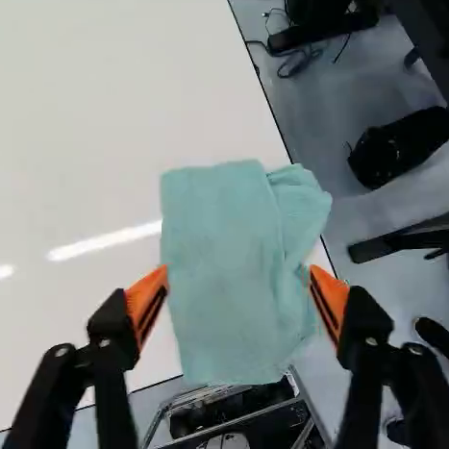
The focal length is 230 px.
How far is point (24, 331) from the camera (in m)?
0.27
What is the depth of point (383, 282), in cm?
102.6
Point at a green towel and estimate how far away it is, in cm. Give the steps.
Location: (242, 227)
Edge pixels: (246, 161), (246, 383)
Size in the image = 383 − 161 = 222 px
Real size ≈ 24.3 cm
Distance from the camera = focal length × real size / size in the image = 230 × 24.3 / 222 = 25.2 cm
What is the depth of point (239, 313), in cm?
23.8
